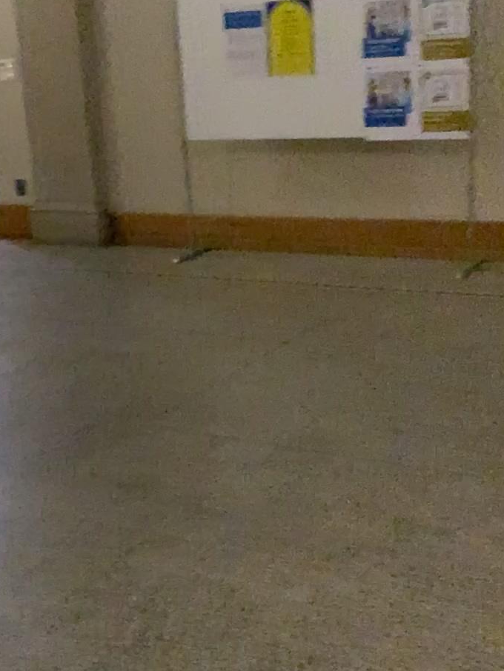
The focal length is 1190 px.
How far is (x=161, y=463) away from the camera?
13.6 ft

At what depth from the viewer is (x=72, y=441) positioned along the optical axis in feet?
14.4

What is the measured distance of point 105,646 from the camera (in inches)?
116

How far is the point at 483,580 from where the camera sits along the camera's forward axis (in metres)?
3.19

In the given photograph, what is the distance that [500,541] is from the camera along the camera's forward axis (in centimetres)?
340

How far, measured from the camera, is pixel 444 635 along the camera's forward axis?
2.93 metres

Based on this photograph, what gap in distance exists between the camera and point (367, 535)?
3.50m
